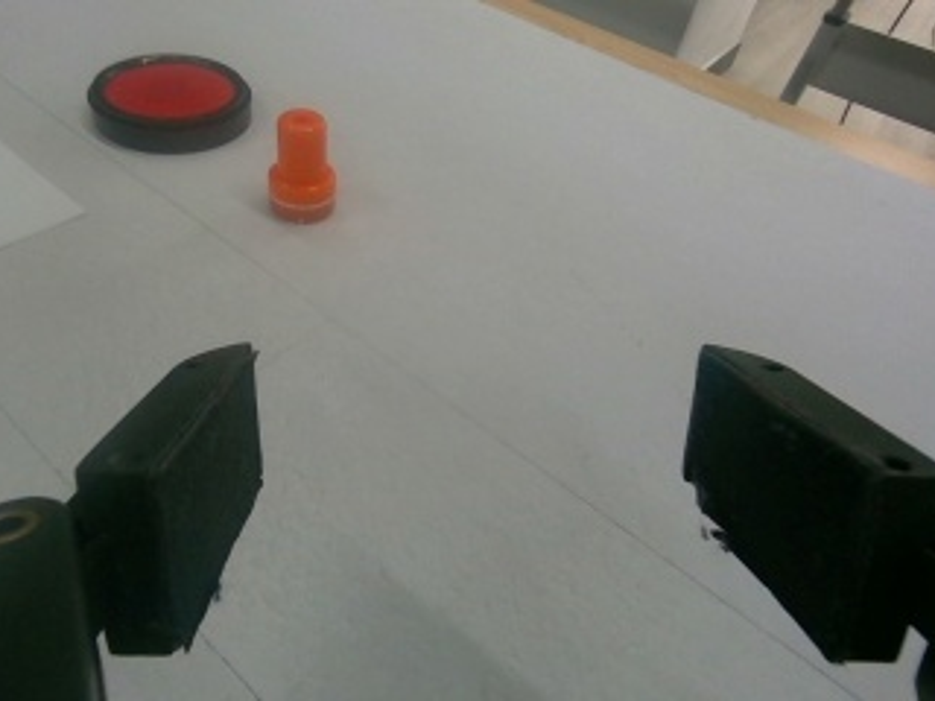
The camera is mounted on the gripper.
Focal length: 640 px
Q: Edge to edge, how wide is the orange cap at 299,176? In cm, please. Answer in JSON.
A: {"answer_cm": 1.9}
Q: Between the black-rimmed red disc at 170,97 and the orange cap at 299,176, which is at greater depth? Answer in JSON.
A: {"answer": "black-rimmed red disc"}
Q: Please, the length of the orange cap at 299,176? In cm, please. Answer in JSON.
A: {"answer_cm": 4.1}
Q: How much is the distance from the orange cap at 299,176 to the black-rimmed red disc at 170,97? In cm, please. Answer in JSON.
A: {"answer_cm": 8.9}
